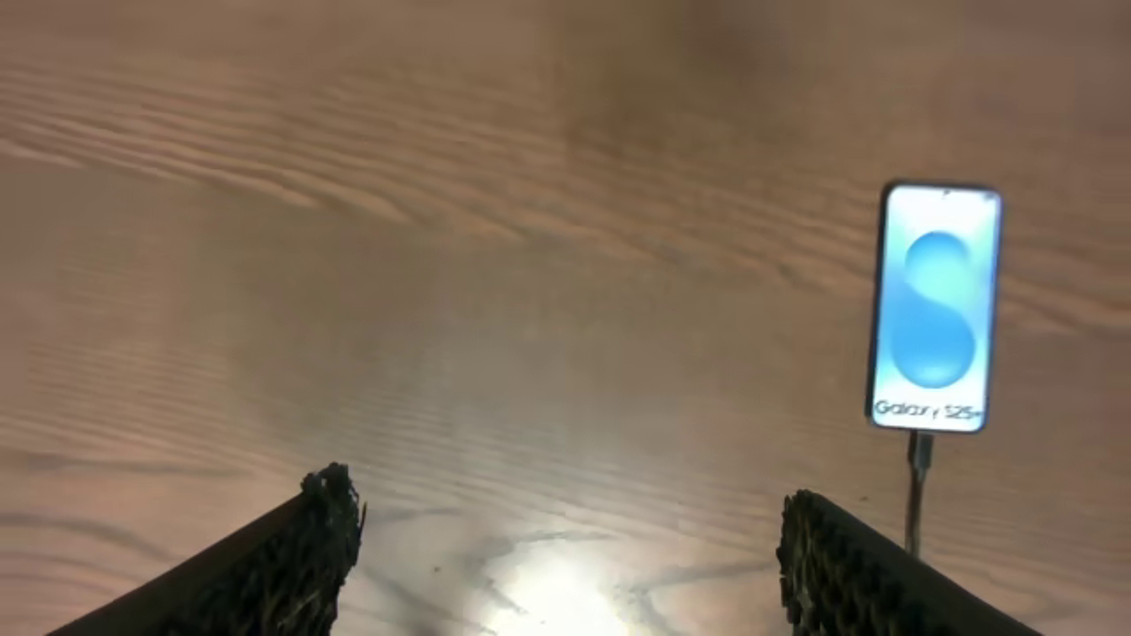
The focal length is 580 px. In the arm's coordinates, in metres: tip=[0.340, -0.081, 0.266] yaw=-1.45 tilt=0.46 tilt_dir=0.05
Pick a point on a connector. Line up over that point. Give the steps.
Connector: at (919, 449)
Spot straight below the gripper: (553, 372)
Gap right in the picture ≈ 0.241 m
Gap up in the picture ≈ -0.048 m
Picture right, in the arm's axes = (cos(yaw), sin(yaw)) = (cos(-1.45), sin(-1.45)) = (0.121, -0.993)
Picture up, in the arm's axes = (-sin(yaw), cos(yaw)) = (0.993, 0.121)
Move = gap right · picture right + gap up · picture up = 0.241 · (0.121, -0.993) + (-0.048) · (0.993, 0.121) = (-0.019, -0.245) m
Goal = tip + move = (0.340, -0.081) + (-0.019, -0.245) = (0.321, -0.326) m
Length of the move = √((-0.019)² + (-0.245)²) = 0.246 m
Lined up before moving (within 0.02 m)? 0.246 ≥ 0.02, so no
